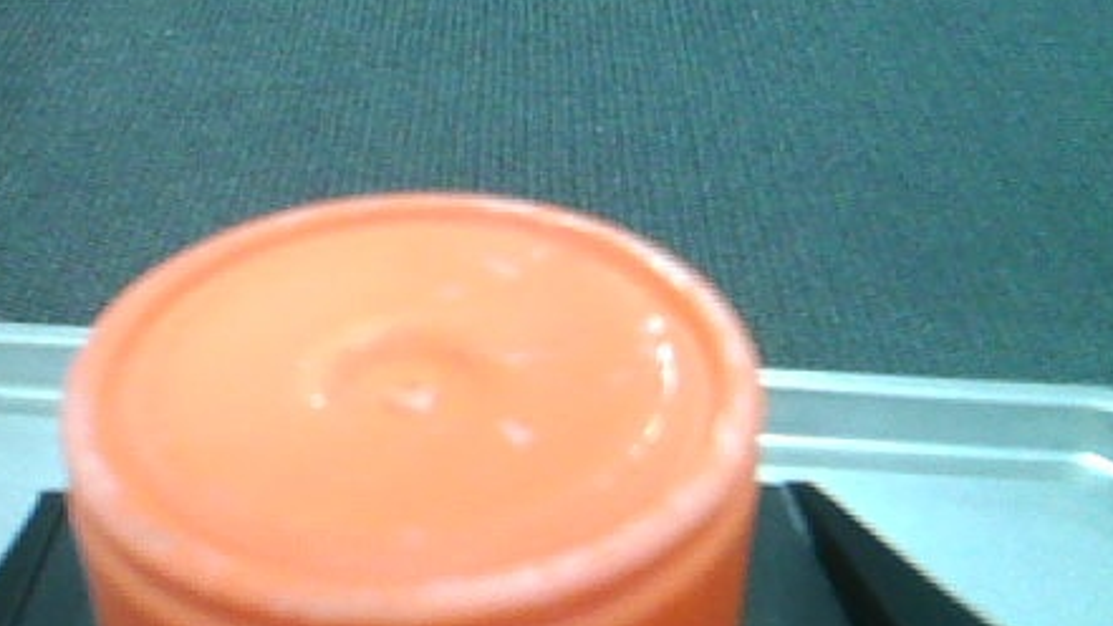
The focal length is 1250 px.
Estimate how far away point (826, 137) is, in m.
0.24
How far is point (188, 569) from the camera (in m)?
0.07
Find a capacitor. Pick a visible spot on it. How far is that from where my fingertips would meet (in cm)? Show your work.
Where the fingertips would meet: pixel (413, 541), depth ~ 12.0 cm
Capacitor: pixel (412, 427), depth ~ 7.6 cm
Ahead = object depth - fingertip depth = 7.6 - 12.0 = -4.4 cm
Right of the fingertips ~ 0.0 cm
Down from the fingertips ~ -1.8 cm
Distance = sqrt(ahead**2 + right**2 + down**2) = sqrt((-4.4)**2 + 0.0**2 + (-1.8)**2) = 4.8 cm
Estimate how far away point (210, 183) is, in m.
0.23
